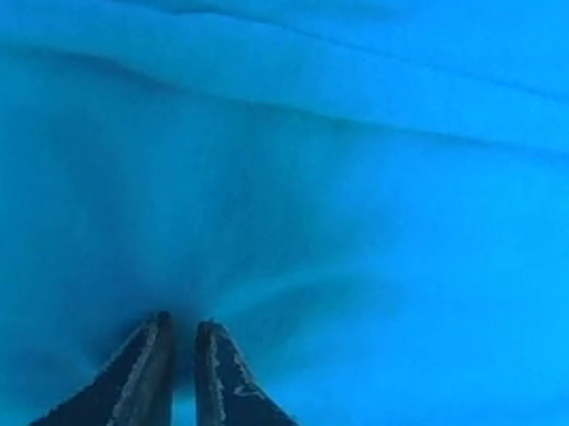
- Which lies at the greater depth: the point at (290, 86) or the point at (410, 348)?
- The point at (410, 348).
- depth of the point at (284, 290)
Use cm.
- ~15.9 centimeters.
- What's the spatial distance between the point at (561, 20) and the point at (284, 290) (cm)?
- ~6.8 centimeters.
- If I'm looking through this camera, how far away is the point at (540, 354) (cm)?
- ~19.3 centimeters.
